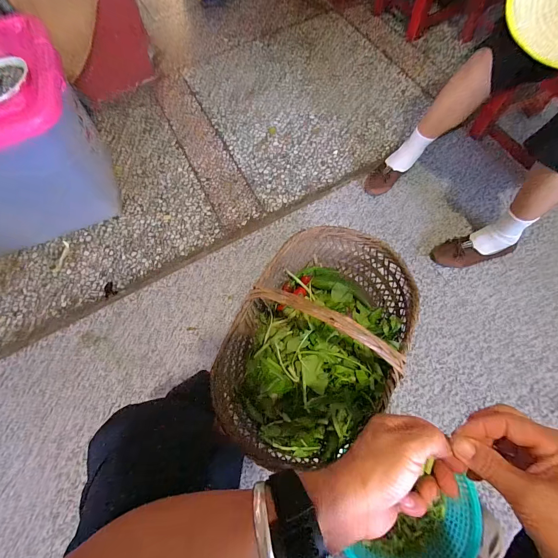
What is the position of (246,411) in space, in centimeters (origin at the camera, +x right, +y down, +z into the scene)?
(-7.1, 29.2, 67.1)

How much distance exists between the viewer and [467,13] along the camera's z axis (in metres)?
1.132

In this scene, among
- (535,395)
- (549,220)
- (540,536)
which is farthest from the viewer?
(549,220)

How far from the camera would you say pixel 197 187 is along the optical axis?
1050 mm

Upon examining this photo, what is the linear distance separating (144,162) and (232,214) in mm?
409

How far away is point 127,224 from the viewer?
0.999m

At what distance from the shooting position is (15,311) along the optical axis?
2.937 feet

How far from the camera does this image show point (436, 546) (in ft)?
1.986

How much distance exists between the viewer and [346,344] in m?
0.667

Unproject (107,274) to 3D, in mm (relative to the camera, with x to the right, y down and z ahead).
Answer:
(-524, -13, 933)

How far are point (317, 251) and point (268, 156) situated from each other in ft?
1.642

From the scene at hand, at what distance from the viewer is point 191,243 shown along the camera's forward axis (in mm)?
967

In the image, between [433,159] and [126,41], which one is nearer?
[433,159]

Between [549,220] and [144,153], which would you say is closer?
[549,220]

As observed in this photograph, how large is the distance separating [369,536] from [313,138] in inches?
44.60

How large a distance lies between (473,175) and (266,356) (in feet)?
2.939

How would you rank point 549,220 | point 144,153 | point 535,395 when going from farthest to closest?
point 144,153 > point 549,220 > point 535,395

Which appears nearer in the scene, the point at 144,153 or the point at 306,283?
the point at 306,283

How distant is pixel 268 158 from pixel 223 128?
23.2 centimetres

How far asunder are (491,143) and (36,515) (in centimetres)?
161.9

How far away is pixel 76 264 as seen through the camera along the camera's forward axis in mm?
956

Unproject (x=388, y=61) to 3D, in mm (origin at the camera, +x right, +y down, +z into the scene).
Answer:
(449, -888, 1247)

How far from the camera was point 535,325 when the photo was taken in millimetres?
808
